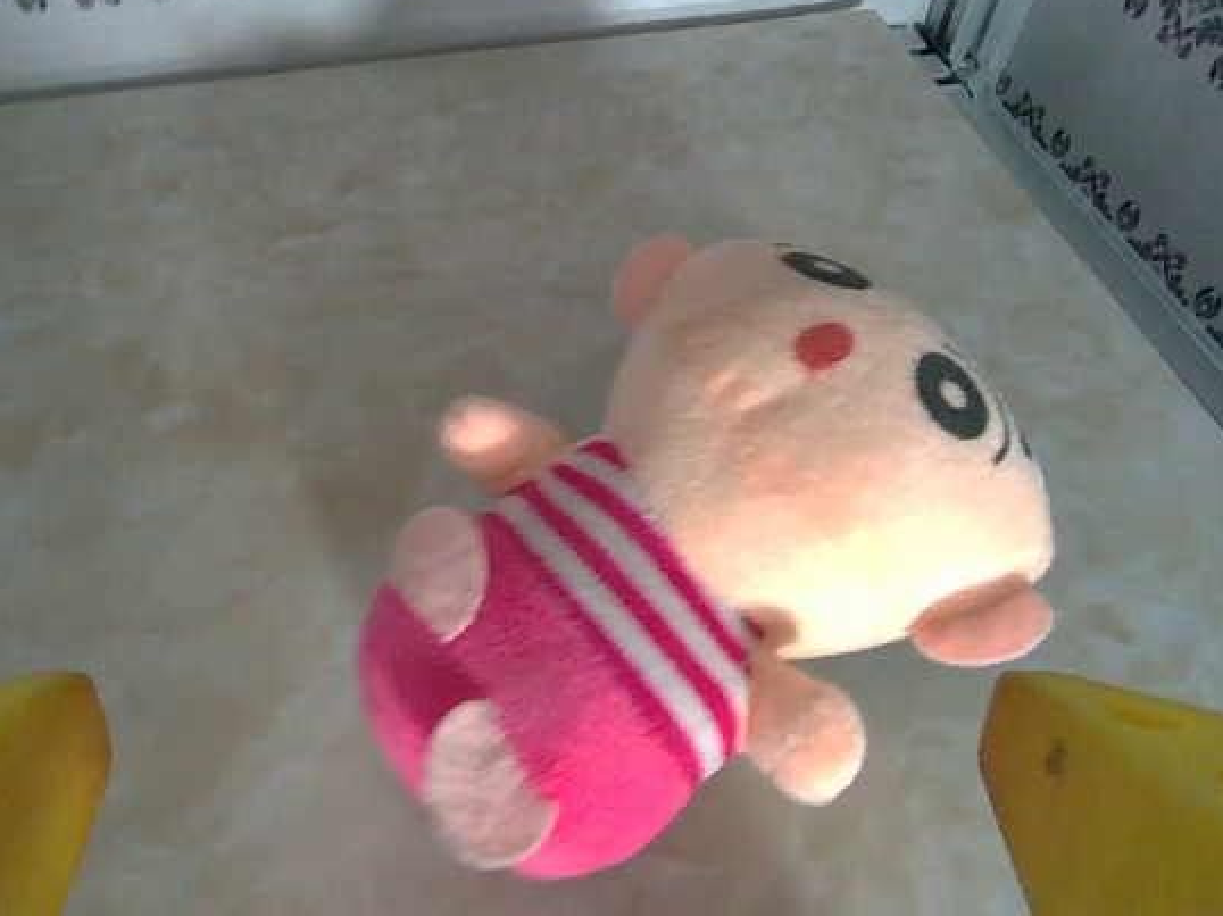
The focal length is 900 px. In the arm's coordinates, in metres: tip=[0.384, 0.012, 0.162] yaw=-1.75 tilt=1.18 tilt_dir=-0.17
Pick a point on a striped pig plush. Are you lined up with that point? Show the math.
Striped pig plush: at (805, 483)
Going straight down, the gripper lands: below the picture
Gap right in the picture ≈ 0.056 m
Gap up in the picture ≈ 0.078 m
Picture right, in the arm's axes = (cos(yaw), sin(yaw)) = (cos(-1.75), sin(-1.75)) = (-0.178, -0.984)
Picture up, in the arm's axes = (-sin(yaw), cos(yaw)) = (0.984, -0.178)
Move = gap right × picture right + gap up × picture up = 0.056 × (-0.178, -0.984) + 0.078 × (0.984, -0.178) = (0.067, -0.069) m
Goal = tip + move = (0.384, 0.012) + (0.067, -0.069) = (0.451, -0.057) m
Distance to move = √(0.067² + (-0.069)²) = 0.096 m
Lined up (within 0.02 m)? 0.096 ≥ 0.02, so no
